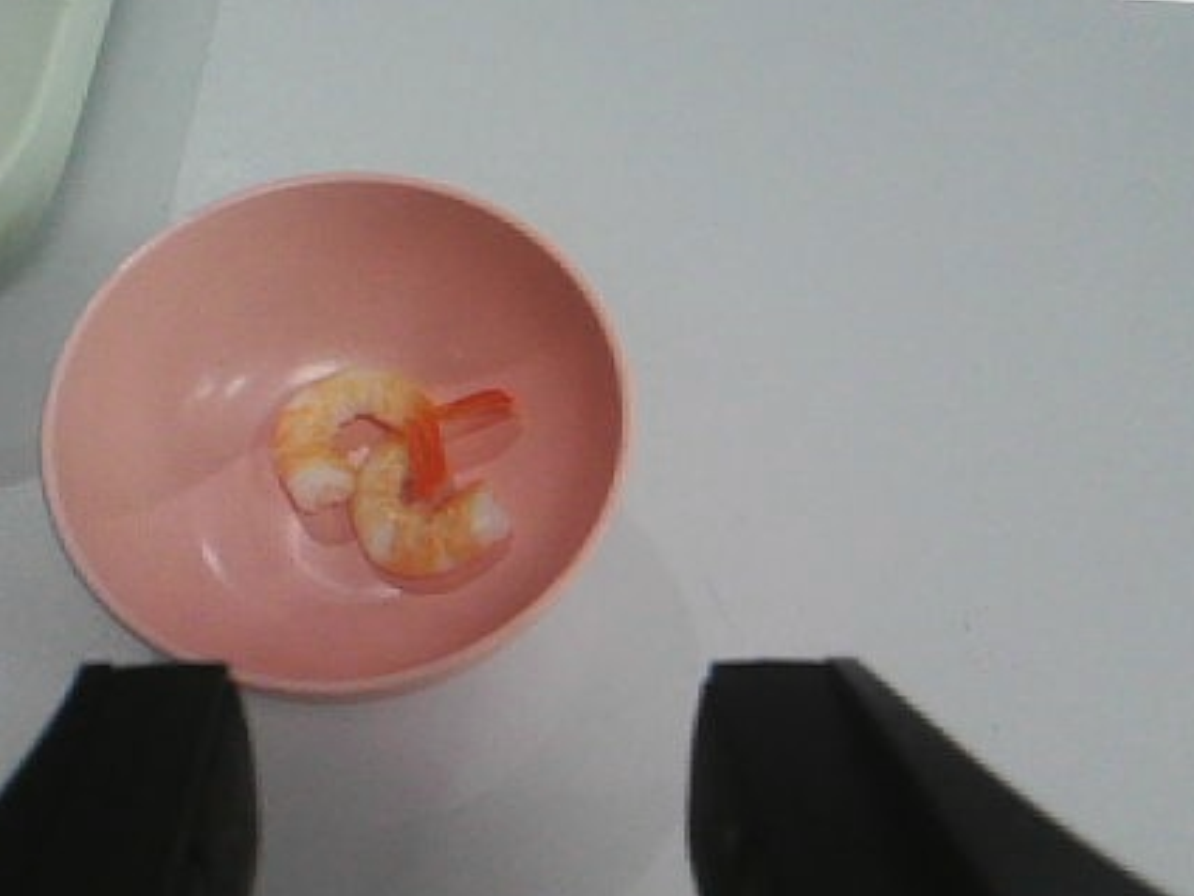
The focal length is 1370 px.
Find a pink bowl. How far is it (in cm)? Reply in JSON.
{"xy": [167, 486], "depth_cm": 35.6}
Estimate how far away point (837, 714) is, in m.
0.10
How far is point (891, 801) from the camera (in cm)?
9.2
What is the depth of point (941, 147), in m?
0.43
